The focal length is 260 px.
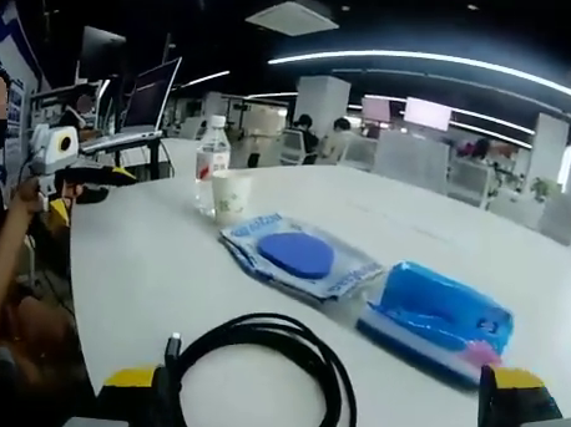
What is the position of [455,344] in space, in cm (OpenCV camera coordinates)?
(13.4, 10.1, 15.8)

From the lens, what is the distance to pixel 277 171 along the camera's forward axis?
3.234ft

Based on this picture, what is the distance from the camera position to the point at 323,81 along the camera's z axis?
506.5 centimetres

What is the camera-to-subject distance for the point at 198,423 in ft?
0.403

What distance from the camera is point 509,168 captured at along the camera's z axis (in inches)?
147.47

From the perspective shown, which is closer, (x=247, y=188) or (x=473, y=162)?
(x=247, y=188)

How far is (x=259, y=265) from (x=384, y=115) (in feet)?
12.473

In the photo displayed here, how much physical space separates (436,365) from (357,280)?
0.404ft

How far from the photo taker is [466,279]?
1.049 ft

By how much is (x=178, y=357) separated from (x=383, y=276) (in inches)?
10.17

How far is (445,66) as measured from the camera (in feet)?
11.244

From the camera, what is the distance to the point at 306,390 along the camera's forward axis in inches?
6.15

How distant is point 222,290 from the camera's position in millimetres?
269

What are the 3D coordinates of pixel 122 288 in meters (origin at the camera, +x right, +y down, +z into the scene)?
(-0.189, 0.076, 0.252)

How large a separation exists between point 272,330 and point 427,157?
5.050 feet

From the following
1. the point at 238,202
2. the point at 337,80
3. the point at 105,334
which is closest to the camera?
the point at 105,334

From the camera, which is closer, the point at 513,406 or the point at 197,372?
the point at 513,406

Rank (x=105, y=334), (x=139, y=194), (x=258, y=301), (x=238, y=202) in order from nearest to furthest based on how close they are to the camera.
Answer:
1. (x=105, y=334)
2. (x=258, y=301)
3. (x=238, y=202)
4. (x=139, y=194)

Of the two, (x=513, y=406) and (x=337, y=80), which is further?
(x=337, y=80)

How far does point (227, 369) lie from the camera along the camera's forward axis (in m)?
0.171

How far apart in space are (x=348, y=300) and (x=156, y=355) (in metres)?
0.199

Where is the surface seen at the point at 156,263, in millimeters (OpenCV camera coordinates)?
(-169, 58, 310)

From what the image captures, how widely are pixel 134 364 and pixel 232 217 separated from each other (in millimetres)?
291
